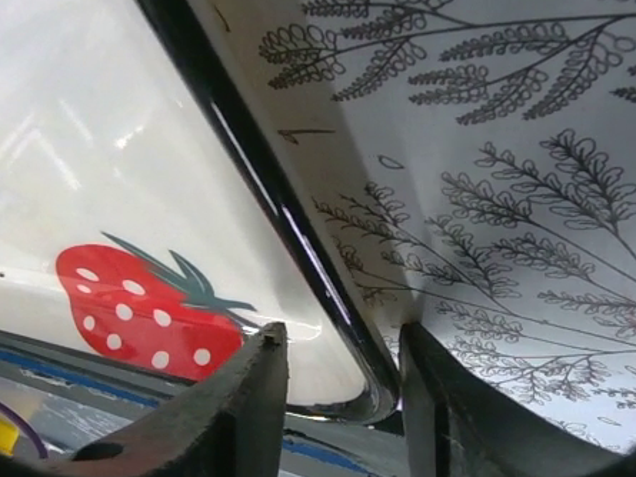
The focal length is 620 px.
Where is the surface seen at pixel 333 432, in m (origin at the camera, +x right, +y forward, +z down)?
(0.007, 0.249, 0.079)

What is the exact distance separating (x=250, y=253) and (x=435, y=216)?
0.045 m

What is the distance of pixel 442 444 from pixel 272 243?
58 mm

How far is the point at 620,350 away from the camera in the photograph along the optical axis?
0.397 ft

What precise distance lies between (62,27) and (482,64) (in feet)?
0.213

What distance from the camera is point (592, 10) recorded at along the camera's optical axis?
0.218 ft

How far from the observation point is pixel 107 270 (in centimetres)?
17.5

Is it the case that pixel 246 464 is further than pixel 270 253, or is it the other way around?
pixel 270 253

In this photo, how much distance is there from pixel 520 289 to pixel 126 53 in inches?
3.17

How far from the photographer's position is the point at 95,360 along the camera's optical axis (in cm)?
29.6

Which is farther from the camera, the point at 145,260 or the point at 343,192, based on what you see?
the point at 145,260

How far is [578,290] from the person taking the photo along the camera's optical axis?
11.0cm

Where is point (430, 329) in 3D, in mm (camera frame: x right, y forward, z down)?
(27, 144, 21)

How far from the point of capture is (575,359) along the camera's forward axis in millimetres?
131

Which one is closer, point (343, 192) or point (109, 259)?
point (343, 192)

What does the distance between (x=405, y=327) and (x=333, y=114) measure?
58 millimetres

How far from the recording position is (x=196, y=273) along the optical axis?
15.3 centimetres

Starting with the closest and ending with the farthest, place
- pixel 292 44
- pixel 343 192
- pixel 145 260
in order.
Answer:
pixel 292 44 < pixel 343 192 < pixel 145 260

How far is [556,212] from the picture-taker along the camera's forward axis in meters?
0.095

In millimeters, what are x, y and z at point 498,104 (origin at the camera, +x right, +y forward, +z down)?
(24, 82, -18)

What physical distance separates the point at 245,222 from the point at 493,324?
0.057 m

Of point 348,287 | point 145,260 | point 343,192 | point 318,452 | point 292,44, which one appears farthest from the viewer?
point 318,452

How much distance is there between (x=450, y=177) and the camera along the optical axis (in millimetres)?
97
